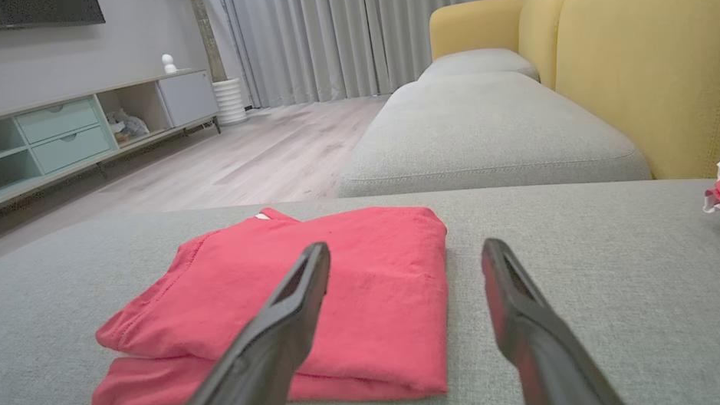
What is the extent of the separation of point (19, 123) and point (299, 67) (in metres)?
2.43

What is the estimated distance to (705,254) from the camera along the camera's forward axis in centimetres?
24.7

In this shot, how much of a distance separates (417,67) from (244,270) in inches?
140.49

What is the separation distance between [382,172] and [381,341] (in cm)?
47.5

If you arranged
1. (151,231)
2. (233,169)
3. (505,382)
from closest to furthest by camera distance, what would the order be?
(505,382), (151,231), (233,169)

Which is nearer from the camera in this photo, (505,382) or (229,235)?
(505,382)

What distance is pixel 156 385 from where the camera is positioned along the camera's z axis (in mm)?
229

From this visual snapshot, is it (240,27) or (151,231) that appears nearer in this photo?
(151,231)

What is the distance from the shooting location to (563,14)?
1.27 m

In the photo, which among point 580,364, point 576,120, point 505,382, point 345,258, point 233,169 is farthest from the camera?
point 233,169

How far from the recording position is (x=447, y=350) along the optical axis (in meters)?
0.22

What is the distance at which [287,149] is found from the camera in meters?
2.33

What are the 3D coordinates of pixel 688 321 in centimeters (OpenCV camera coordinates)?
(19.5, 7.0, 19.8)

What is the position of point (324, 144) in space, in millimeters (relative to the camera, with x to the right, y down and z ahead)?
(-202, -340, 2285)

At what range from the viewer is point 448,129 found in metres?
0.73

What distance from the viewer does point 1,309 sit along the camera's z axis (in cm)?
37.3

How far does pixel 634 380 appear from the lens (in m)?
0.17

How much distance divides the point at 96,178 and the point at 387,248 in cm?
268.8

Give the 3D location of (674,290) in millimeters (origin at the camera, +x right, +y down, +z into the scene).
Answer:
(205, 57, 221)

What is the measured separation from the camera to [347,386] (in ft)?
0.66

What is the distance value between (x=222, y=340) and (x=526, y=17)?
2412 millimetres

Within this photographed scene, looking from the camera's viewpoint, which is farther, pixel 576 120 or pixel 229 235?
pixel 576 120

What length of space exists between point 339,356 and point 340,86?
3811mm
